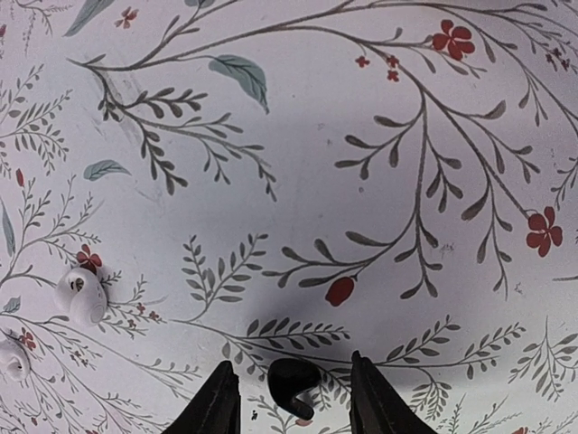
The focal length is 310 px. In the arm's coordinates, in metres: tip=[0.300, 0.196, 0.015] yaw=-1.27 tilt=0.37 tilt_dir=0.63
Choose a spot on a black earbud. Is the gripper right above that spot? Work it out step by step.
Black earbud: pixel (289, 381)
Going straight down, the gripper lands at: (296, 362)
Error right in the picture ≈ -0.003 m
Error up in the picture ≈ -0.005 m
Picture right, in the arm's axes = (cos(yaw), sin(yaw)) = (cos(-1.27), sin(-1.27)) = (0.296, -0.955)
Picture up, in the arm's axes = (-sin(yaw), cos(yaw)) = (0.955, 0.296)
Move = error right * picture right + error up * picture up = -0.003 * (0.296, -0.955) + (-0.005) * (0.955, 0.296) = (-0.006, 0.001) m
New position = tip + move = (0.300, 0.196) + (-0.006, 0.001) = (0.294, 0.197) m
Distance to move = sqrt((-0.006)^2 + 0.001^2) = 0.006 m
Lined up (within 0.02 m)? 0.006 < 0.02, so yes
